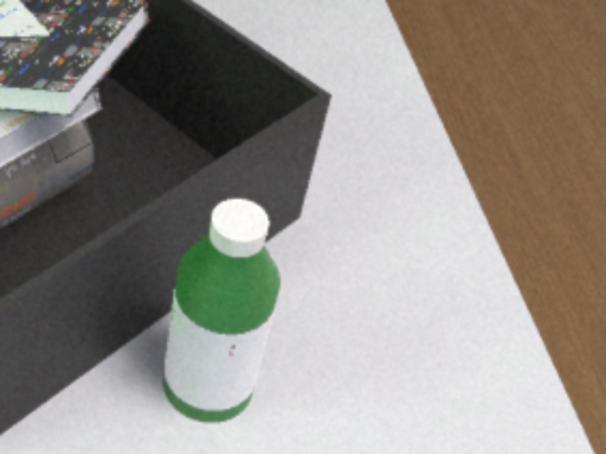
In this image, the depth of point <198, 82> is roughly 768 millimeters.
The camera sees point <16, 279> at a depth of 689 millimeters.
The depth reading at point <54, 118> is 642 millimeters.
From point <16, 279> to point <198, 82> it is 200 millimeters.
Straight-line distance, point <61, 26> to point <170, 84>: 132 millimeters.
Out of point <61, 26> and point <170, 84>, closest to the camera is point <61, 26>.
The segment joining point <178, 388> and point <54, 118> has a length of 185 millimeters.
